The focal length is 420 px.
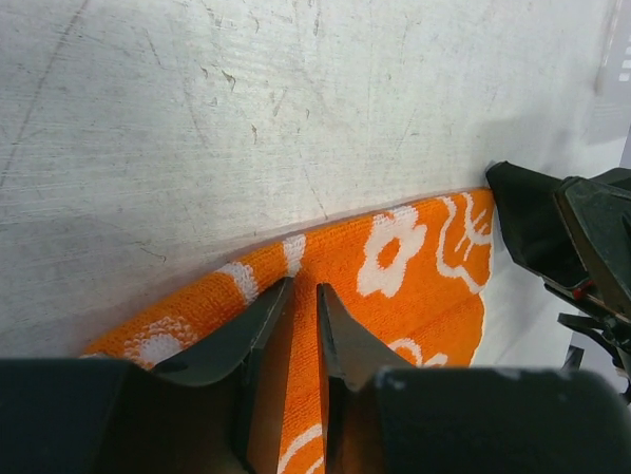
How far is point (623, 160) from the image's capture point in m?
0.611

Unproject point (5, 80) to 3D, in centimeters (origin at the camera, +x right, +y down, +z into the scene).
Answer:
(-6.2, -3.1, 8.3)

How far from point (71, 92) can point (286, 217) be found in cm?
7.5

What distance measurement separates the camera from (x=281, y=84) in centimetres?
13.1

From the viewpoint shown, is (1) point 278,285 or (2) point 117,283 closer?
(2) point 117,283

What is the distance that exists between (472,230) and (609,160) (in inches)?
14.95

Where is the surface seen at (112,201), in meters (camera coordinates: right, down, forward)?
(-0.051, -0.009, 0.104)

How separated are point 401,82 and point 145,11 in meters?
0.109

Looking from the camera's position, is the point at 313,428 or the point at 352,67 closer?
the point at 352,67

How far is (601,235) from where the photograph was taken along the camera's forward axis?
203 mm

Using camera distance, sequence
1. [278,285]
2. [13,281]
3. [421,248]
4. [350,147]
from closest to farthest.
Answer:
[13,281]
[278,285]
[350,147]
[421,248]

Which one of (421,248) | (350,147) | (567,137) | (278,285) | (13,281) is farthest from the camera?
(567,137)

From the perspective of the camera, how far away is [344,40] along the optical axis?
0.145 meters

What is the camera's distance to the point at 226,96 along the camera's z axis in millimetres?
119

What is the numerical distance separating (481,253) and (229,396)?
9.45 inches

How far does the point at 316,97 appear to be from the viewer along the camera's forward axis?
14.3 cm

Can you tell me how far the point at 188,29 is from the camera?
0.106m

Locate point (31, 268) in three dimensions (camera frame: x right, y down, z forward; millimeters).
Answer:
(-65, 7, 94)

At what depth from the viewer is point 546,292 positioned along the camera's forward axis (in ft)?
1.449

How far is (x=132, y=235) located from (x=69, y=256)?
0.051 ft

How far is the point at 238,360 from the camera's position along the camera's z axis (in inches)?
3.03

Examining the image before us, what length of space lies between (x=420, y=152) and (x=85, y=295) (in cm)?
15.3

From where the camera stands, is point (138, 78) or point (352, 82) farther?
point (352, 82)
